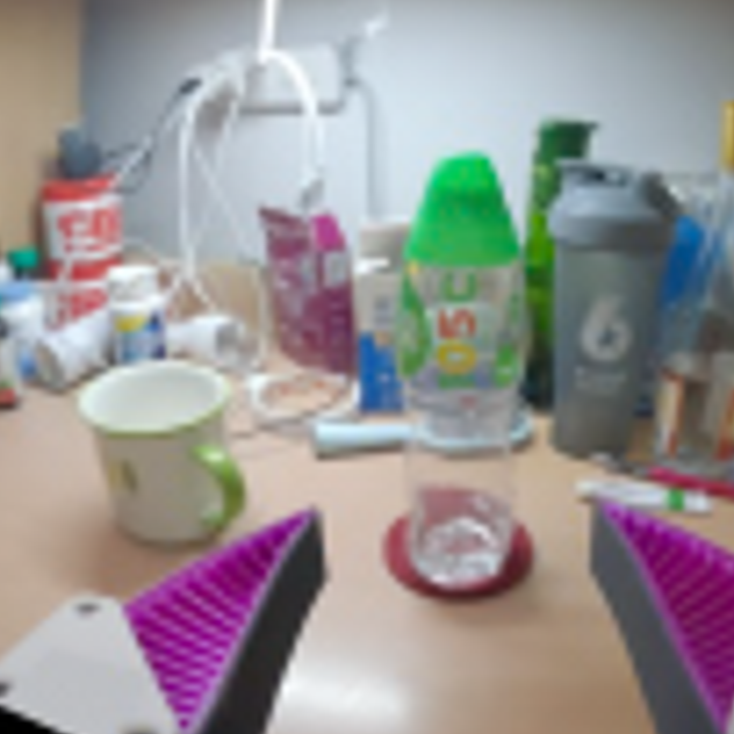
Question: Of the two, the point at 255,399 and the point at 543,680, which one is farther back?
A. the point at 255,399
B. the point at 543,680
Answer: A. the point at 255,399

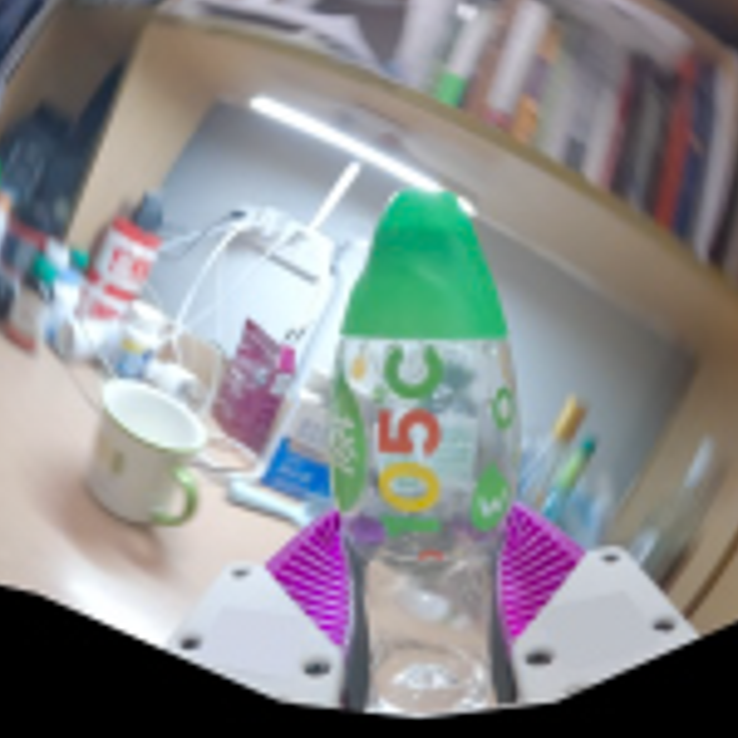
Question: Of the two, the point at 154,617 and the point at 627,312, which one is farther back?
A. the point at 154,617
B. the point at 627,312
Answer: B. the point at 627,312

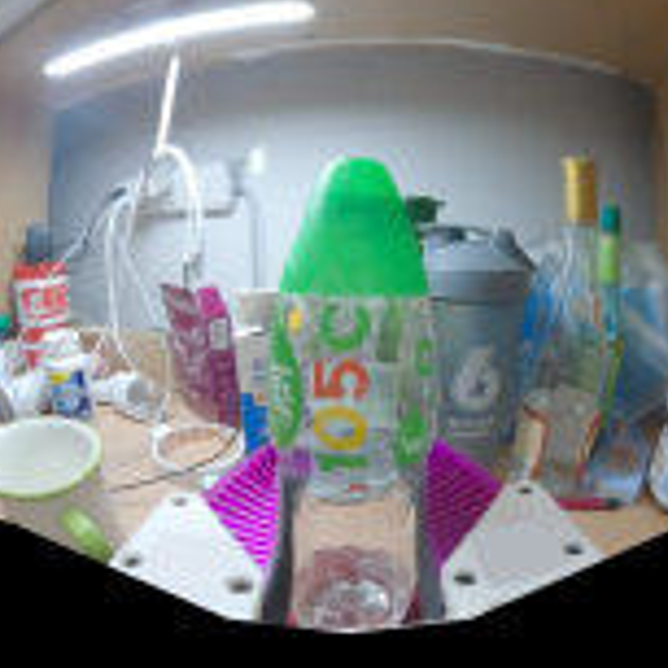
Question: Of the two, the point at 102,303 and the point at 609,277, which one is farther back?
A. the point at 102,303
B. the point at 609,277
Answer: A. the point at 102,303

